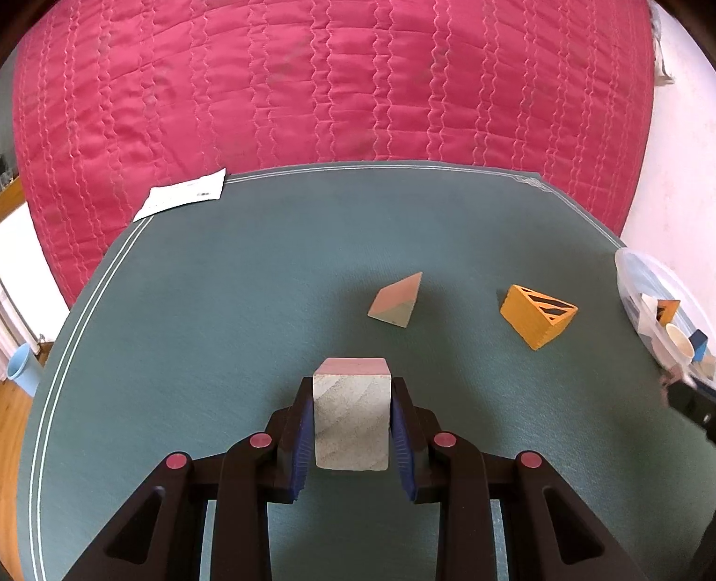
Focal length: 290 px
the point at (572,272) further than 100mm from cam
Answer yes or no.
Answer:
Yes.
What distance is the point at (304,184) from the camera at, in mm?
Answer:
380mm.
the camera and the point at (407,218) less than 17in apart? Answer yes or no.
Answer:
Yes.
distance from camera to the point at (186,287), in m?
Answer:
0.221m.
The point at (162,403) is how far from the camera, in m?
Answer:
0.140m.
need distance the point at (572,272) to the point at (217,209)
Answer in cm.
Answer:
43.4cm.
